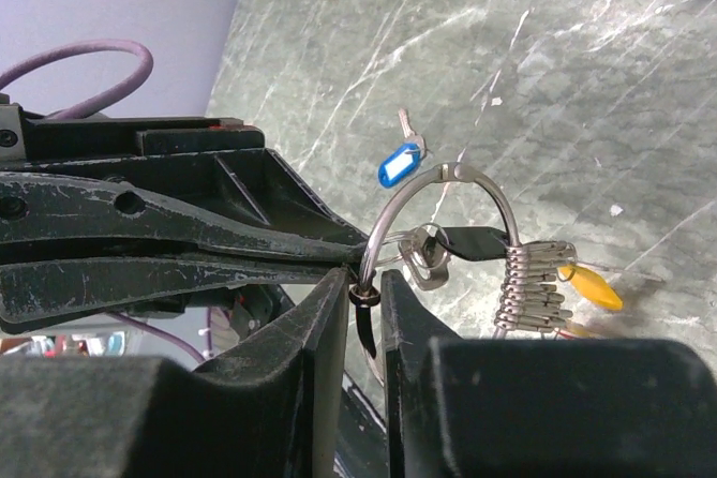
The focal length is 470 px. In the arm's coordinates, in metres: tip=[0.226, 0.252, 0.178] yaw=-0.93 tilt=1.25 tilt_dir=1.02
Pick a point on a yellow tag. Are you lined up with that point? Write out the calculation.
Yellow tag: at (591, 285)
Going straight down, the gripper lands at: (365, 276)
Error right in the image ~ 0.006 m
Error up in the image ~ 0.003 m
Image right, in the arm's axes = (cos(yaw), sin(yaw)) = (cos(-0.93), sin(-0.93)) = (0.598, -0.802)
Image up, in the arm's axes = (-sin(yaw), cos(yaw)) = (0.802, 0.598)
Move = error right * image right + error up * image up = 0.006 * (0.598, -0.802) + 0.003 * (0.802, 0.598) = (0.006, -0.003) m
New position = tip + move = (0.226, 0.252) + (0.006, -0.003) = (0.232, 0.249) m
Length of the move = sqrt(0.006**2 + (-0.003)**2) = 0.007 m
Lined up (within 0.02 m)? 0.007 < 0.02, so yes
